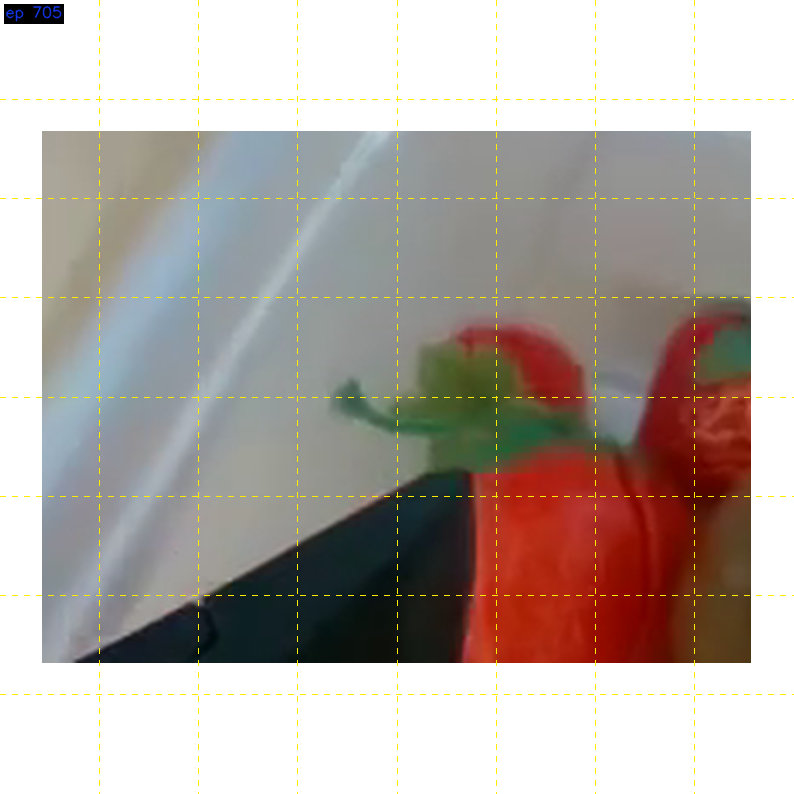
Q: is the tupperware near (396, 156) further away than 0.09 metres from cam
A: Yes
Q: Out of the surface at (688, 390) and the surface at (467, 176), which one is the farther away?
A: The surface at (467, 176)
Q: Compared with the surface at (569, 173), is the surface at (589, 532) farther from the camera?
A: No
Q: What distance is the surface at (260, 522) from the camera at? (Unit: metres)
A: 0.210 metres
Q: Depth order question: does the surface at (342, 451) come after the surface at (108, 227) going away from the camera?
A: No
